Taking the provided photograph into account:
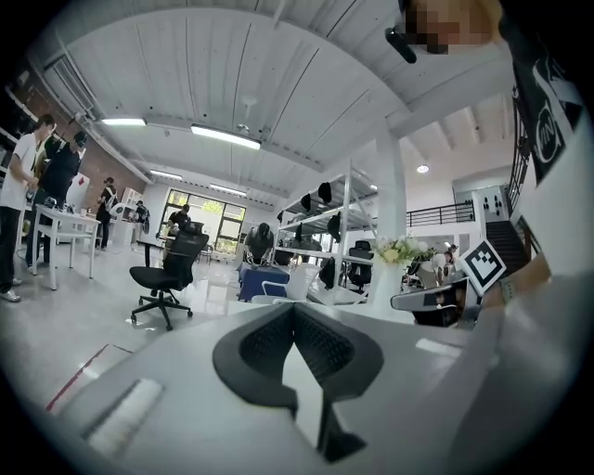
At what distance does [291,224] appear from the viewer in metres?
2.39

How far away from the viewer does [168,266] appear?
4.256 ft

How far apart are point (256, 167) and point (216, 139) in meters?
1.26

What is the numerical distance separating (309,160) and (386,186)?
199.2cm

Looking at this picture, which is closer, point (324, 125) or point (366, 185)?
point (366, 185)

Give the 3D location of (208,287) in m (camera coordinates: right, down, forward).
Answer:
(-1.748, 1.044, 2.473)

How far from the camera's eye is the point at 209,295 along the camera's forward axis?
6.964 feet

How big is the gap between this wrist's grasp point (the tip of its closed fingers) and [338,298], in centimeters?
148.4

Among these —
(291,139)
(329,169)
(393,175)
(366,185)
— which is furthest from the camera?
(329,169)

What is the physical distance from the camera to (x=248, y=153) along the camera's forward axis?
2926 mm

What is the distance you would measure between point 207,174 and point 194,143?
49.94 inches

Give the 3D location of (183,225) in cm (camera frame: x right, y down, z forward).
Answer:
(-148.9, -12.9, 157.8)

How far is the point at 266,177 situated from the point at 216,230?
2510 millimetres

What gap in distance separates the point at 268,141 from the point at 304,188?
62.89 inches

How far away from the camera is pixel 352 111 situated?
1533mm

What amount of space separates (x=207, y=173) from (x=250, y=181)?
54.03 inches

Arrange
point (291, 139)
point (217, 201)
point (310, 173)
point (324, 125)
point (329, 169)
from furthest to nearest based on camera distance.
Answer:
1. point (217, 201)
2. point (310, 173)
3. point (329, 169)
4. point (291, 139)
5. point (324, 125)

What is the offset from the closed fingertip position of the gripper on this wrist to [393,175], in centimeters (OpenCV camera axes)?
(107.4, -71.5, 118.4)

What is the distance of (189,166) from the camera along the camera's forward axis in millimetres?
3466

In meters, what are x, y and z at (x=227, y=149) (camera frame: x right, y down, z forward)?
(-1.579, -2.022, 2.810)

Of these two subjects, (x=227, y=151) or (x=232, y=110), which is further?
(x=227, y=151)

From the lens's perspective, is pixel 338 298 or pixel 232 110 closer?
pixel 338 298

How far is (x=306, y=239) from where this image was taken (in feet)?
7.31

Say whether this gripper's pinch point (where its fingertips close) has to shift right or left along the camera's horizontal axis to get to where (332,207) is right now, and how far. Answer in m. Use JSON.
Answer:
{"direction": "right", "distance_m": 0.636}

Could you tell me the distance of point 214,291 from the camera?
2351 mm

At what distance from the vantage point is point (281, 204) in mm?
5081

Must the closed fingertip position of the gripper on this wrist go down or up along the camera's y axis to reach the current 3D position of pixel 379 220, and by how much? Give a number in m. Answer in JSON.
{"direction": "up", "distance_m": 0.220}
